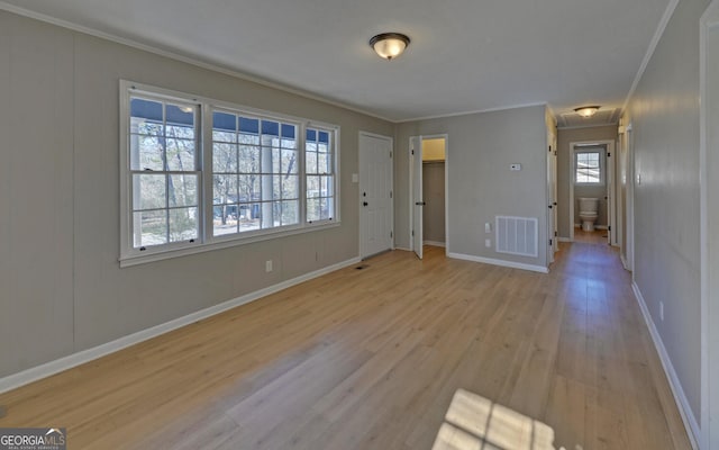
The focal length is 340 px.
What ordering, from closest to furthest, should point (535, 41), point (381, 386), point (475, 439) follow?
point (475, 439)
point (381, 386)
point (535, 41)

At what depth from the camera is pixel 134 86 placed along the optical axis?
108 inches

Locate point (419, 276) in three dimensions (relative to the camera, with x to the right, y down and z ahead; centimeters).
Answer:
(86, 73, 479)

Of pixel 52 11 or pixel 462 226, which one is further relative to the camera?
pixel 462 226

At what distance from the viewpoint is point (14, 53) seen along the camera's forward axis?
2.19 m

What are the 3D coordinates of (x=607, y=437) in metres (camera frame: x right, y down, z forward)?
(1.27, 1.09, 1.72)

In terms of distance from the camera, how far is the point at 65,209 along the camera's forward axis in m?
2.45

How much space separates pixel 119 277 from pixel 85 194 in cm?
70

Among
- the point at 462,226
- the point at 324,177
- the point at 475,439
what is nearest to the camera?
the point at 475,439

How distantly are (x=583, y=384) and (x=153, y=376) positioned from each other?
2.92 m

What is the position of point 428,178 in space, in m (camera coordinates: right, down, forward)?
(1.46, -0.98, 7.06)

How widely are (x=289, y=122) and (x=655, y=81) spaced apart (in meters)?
3.65

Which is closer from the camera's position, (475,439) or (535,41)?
(475,439)

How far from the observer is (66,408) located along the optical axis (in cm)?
201

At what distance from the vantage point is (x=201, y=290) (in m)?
3.32

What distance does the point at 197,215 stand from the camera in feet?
10.8

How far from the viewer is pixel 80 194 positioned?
2506mm

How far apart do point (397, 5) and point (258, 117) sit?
216cm

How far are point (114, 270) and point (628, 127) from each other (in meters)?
6.19

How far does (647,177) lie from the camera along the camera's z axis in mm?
3098

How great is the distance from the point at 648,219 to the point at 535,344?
5.23 feet

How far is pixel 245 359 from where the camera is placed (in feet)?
8.41
